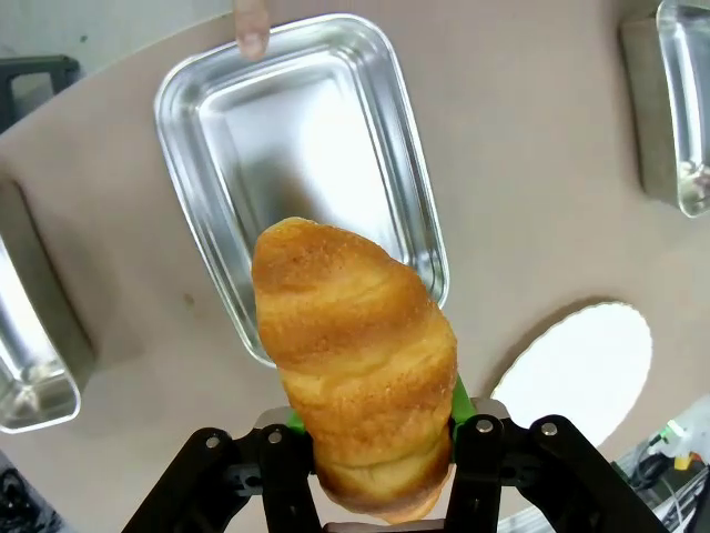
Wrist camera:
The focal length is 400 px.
In this image, the depth of the container @ (298, 144) is roughly 24.5 cm.
The range from the camera to the croissant @ (358, 368) is 10.0 cm.
Seen from the camera, pixel (224, 393) lies at a depth of 30.1 cm.
In the comparison between pixel (549, 337) and pixel (294, 261), the closer to the camera is pixel (294, 261).
Of pixel (645, 347) and pixel (549, 43), the lower depth value goes to pixel (549, 43).
Measured from the camera, pixel (377, 335) is 10.0 cm away.
The distance from pixel (224, 393) to the croissant @ (358, 368) is 23.9 cm.
Seen from the camera, pixel (643, 27) lies at a depth of 20.7 cm.
